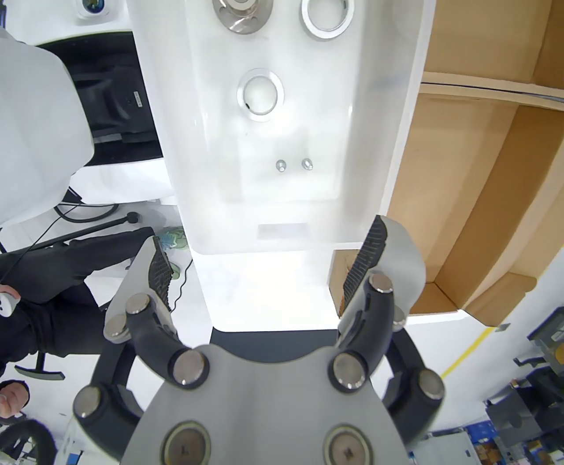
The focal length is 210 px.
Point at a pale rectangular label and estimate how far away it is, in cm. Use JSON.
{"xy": [282, 230], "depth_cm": 25.1}
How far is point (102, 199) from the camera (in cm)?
64.7
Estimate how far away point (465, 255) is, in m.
0.323
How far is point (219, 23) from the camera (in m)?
0.195
